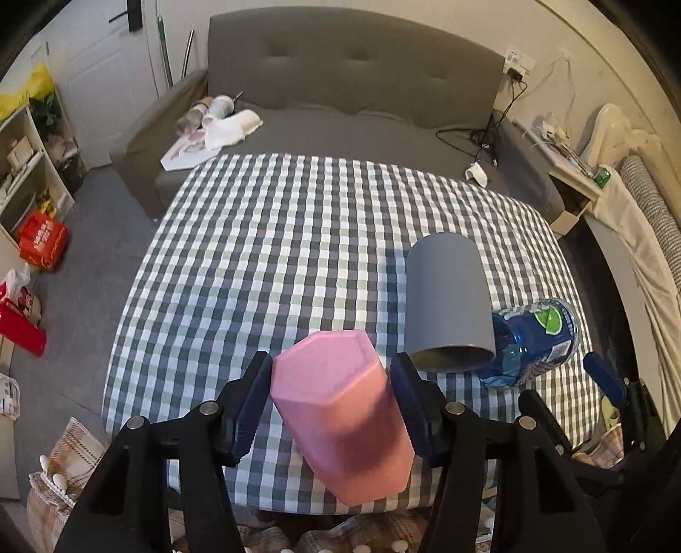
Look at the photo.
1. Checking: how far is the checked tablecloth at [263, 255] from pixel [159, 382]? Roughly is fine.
~15 cm
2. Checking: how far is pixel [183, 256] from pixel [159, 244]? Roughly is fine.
~4 cm
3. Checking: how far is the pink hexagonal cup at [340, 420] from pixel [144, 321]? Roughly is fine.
~21 cm
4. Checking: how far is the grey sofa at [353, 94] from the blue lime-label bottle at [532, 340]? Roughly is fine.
~100 cm
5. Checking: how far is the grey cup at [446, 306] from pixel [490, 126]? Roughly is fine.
~111 cm
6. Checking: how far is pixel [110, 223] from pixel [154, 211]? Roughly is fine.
~47 cm
